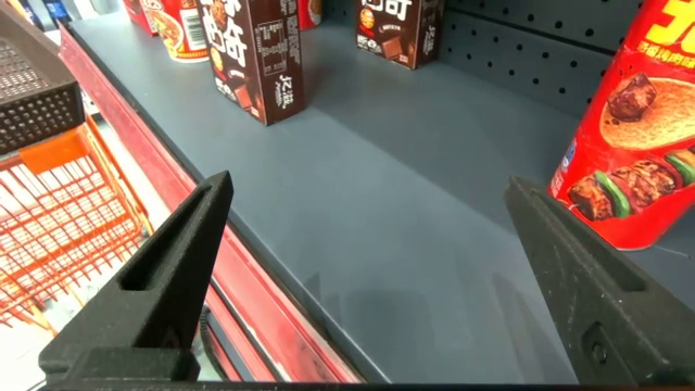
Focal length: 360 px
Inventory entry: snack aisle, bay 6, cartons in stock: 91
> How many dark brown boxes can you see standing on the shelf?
There are two dark brown boxes on the shelf.
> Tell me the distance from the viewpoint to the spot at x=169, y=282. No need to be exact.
3 inches
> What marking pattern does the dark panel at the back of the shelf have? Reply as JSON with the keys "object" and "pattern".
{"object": "back panel of the shelf", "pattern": "rows of small holes"}
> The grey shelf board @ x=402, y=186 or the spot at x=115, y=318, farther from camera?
the grey shelf board @ x=402, y=186
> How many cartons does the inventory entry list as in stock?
91 cartons
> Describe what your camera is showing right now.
Two black gripper fingers reach over a grey store shelf holding brown boxes and red packages, with an orange wire basket or cart off to the left.
